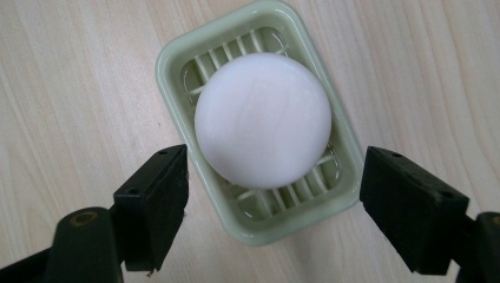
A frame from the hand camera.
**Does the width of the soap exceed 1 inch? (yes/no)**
Yes

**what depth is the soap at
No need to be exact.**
5 inches

